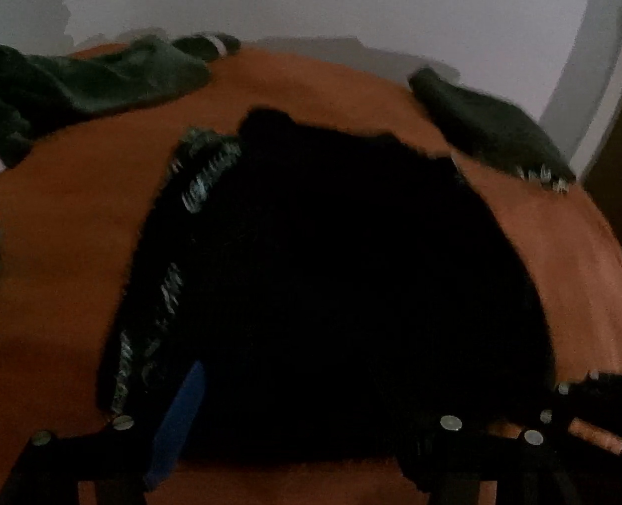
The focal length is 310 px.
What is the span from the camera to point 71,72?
0.871 ft

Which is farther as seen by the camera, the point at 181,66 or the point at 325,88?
the point at 325,88

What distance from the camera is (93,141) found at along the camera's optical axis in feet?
0.85

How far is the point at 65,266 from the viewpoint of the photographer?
0.17m

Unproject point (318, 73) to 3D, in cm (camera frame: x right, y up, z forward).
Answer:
(2.2, 35.4, 53.6)

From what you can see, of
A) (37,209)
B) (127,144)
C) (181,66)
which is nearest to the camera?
(37,209)

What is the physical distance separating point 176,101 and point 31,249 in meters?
0.27

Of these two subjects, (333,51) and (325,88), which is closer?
(325,88)

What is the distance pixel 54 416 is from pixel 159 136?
281 millimetres

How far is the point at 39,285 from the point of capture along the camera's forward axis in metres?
0.15

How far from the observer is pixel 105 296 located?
0.16 metres

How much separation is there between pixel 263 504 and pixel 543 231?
0.48 meters

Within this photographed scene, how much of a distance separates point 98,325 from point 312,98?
1.451 feet

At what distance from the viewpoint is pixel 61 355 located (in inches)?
5.14

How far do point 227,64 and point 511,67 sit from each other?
85.0 cm

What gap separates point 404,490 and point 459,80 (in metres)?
1.02

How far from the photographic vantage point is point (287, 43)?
2.472ft

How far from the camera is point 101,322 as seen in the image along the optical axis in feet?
0.50

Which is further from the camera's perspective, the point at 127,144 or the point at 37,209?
the point at 127,144

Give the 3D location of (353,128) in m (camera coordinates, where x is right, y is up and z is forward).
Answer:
(0.063, 0.178, 0.413)

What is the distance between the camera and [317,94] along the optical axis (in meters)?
0.47

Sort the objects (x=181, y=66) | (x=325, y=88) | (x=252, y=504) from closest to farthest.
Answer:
1. (x=252, y=504)
2. (x=181, y=66)
3. (x=325, y=88)

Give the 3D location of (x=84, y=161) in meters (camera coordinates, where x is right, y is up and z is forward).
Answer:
(-0.222, 0.097, 0.236)
